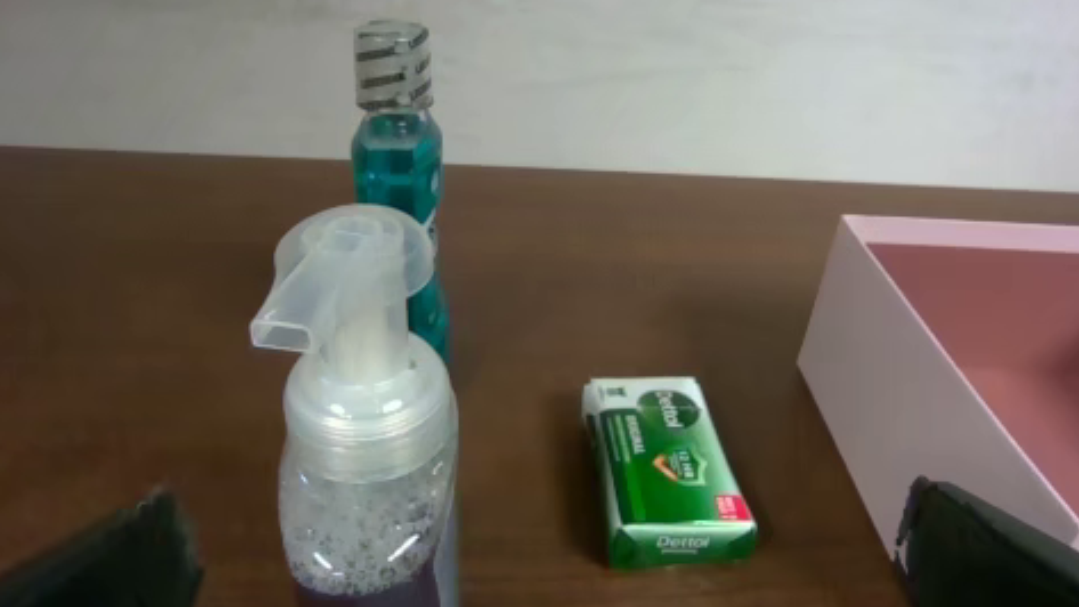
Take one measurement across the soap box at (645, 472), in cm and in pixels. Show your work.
Physical size ≈ 5.2 cm
Opposite edges: (600, 480), (724, 459)
Size in the image = √((724 - 600)² + (480 - 459)²) = 126 px
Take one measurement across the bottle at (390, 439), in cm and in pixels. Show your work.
Physical size ≈ 4.0 cm
Opposite edges: (284, 455), (456, 430)
Size in the image = √((456 - 284)² + (455 - 430)²) = 174 px
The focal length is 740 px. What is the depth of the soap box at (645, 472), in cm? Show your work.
Distance from the camera = focal length · physical size / size in the image = 740 · 5.2 / 126 = 30.5 cm
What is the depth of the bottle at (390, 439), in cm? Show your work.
Distance from the camera = focal length · physical size / size in the image = 740 · 4.0 / 174 = 17.0 cm
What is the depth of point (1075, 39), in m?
0.592
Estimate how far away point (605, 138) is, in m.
0.626
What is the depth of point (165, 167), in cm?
59.0
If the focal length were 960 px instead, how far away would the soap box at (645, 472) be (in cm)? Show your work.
Distance from the camera = focal length · physical size / size in the image = 960 · 5.2 / 126 = 39.6 cm
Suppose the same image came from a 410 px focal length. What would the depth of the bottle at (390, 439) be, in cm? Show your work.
Distance from the camera = focal length · physical size / size in the image = 410 · 4.0 / 174 = 9.4 cm
